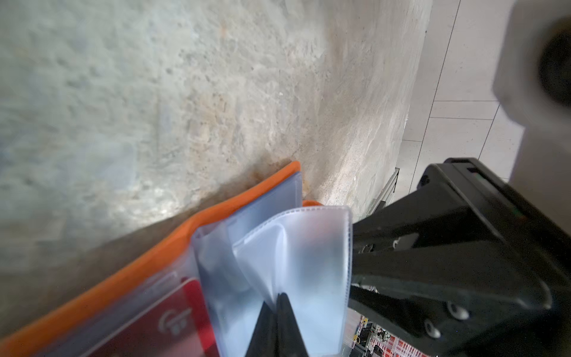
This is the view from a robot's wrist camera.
[request] Estimate depth: point (164, 221). In cm, please.
[reply] 6.6cm.
[request] Determine the distance from point (164, 221) to point (490, 217). In cm, please.
[reply] 12.5cm.
[request] Camera distance of point (183, 233) in cm?
[reply] 6.7cm.
[request] How far away from the viewer does point (490, 217) sit in cm?
[reply] 8.1cm.
